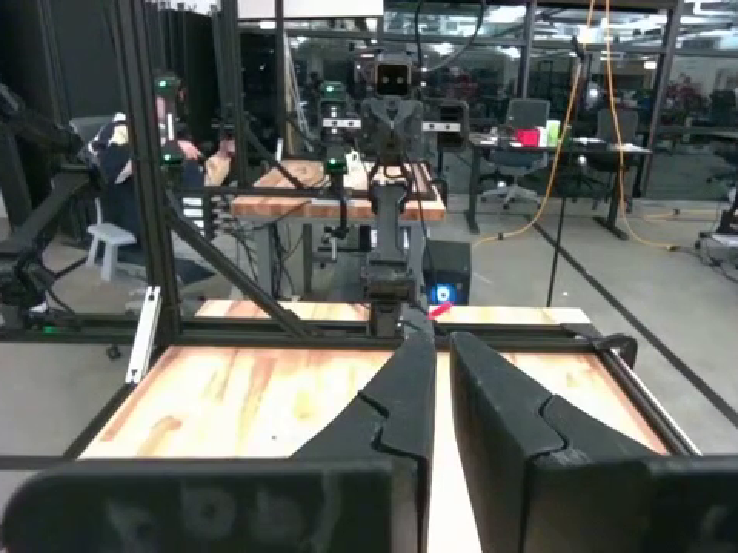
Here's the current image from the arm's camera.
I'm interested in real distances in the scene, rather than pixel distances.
Measured point to point, the point at (322,197) and the point at (329,252) are 0.38 m apart.
In the depth comparison of the point at (322,197) and the point at (26,223), the closer one is the point at (26,223).
The direct distance between the point at (400,444) and the point at (277,211) works out to 1.80 m.
Comparing the point at (400,444) and the point at (277,211), the more distant object is the point at (277,211).
